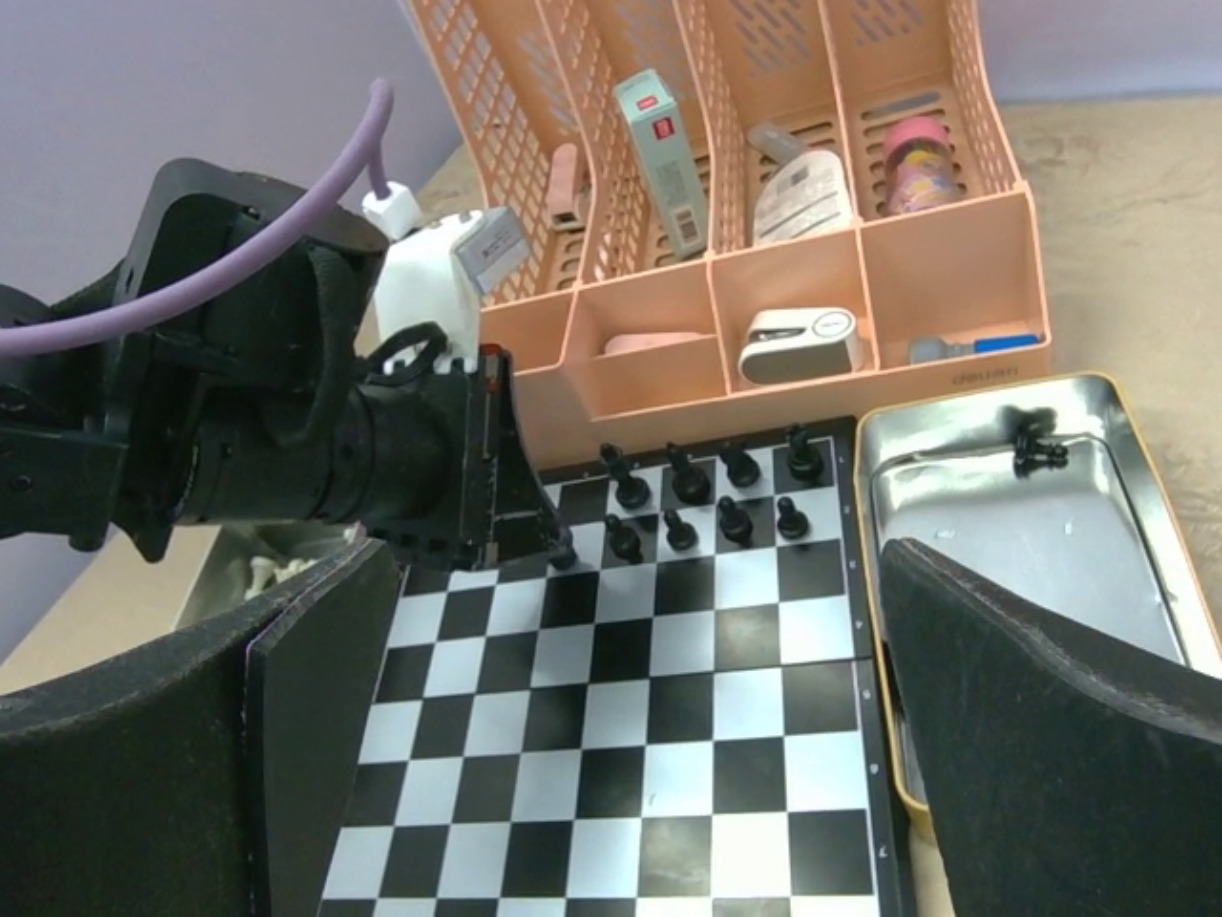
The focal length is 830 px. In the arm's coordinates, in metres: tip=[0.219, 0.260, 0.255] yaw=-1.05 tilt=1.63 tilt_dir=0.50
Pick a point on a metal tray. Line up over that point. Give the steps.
Metal tray: at (1068, 547)
Where the gripper would land: (859, 894)
Error right in the picture ≈ 0.116 m
Error up in the picture ≈ 0.136 m
Picture right, in the arm's axes = (cos(yaw), sin(yaw)) = (cos(-1.05), sin(-1.05)) = (0.498, -0.867)
Picture up, in the arm's axes = (-sin(yaw), cos(yaw)) = (0.867, 0.498)
Move = error right * picture right + error up * picture up = 0.116 * (0.498, -0.867) + 0.136 * (0.867, 0.498) = (0.176, -0.033) m
Target = tip + move = (0.219, 0.260) + (0.176, -0.033) = (0.395, 0.227) m
Distance to move = sqrt(0.176^2 + (-0.033)^2) = 0.179 m
Lined up before moving (within 0.02 m)? 0.179 >= 0.02, so no
